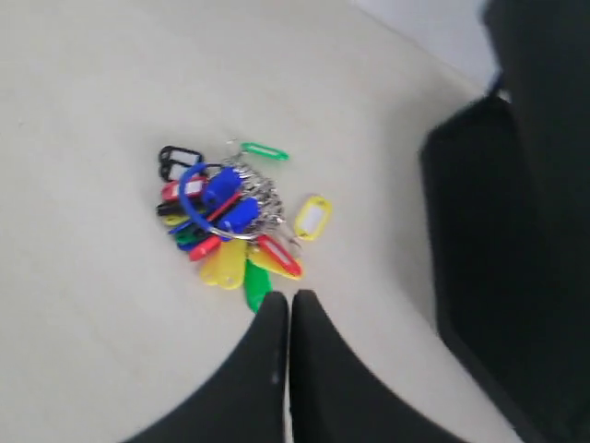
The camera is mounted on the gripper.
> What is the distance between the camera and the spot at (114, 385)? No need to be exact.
Around 318 millimeters
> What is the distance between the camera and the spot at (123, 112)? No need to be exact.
Around 452 millimeters
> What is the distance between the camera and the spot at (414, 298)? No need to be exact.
Around 375 millimeters
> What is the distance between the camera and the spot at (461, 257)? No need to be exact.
Around 385 millimeters
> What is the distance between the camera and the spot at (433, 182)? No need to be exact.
Around 423 millimeters
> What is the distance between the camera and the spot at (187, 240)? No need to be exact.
Around 371 millimeters
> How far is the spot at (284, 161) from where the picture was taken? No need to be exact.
Around 439 millimeters
